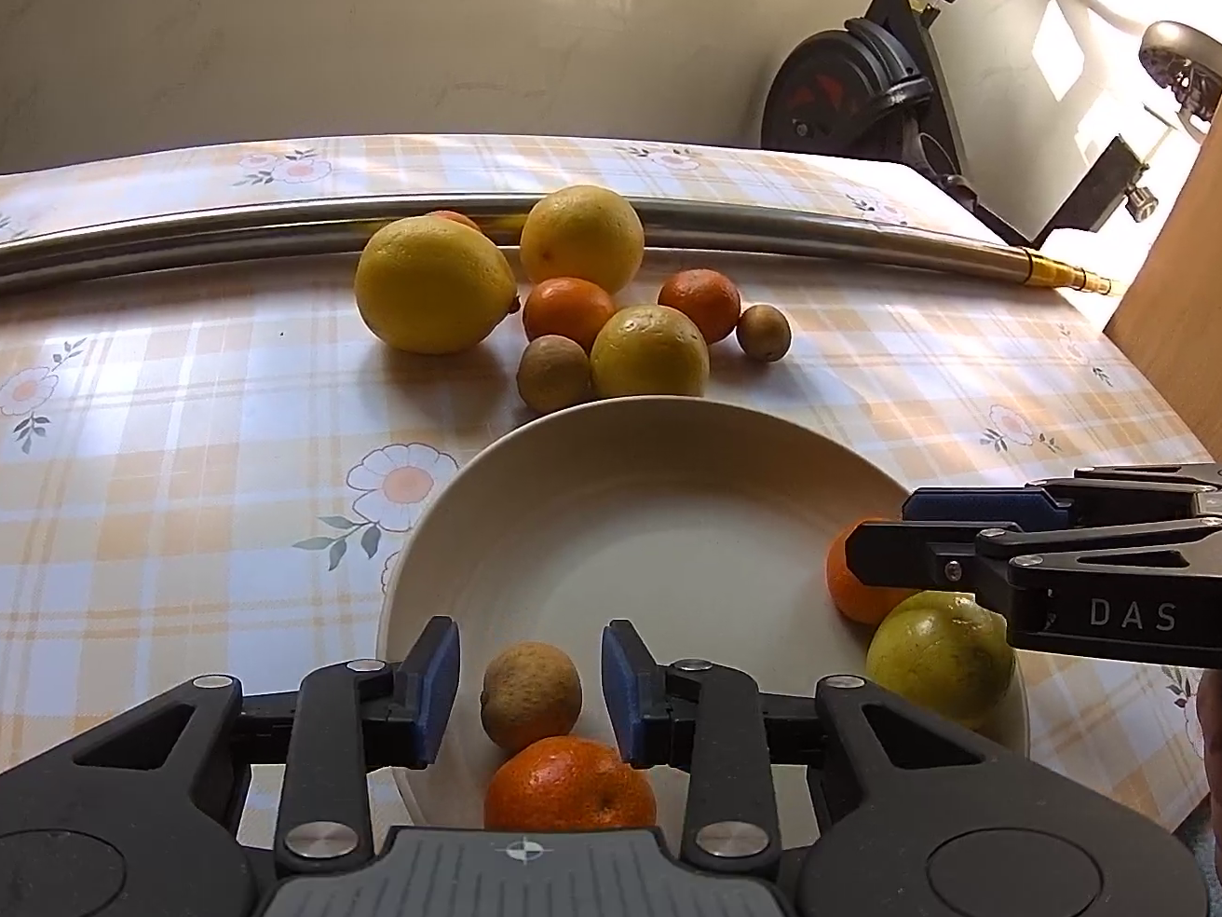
**Question:** Reading the image line by line, starting at the top like a page of text, which of the small orange at [567, 784] or the small round brown fruit at [764, 334] comes earlier?
**Answer:** The small round brown fruit.

**Question:** Which side of the small orange at [567, 784] is the small round brown fruit at [764, 334] on, right or left?
**Answer:** Right.

**Question:** If an editor dragged the two together until they overlapped, respecting occlusion by depth, which of the small round brown fruit at [764, 334] or the small orange at [567, 784] would stay fully visible?
**Answer:** The small orange.

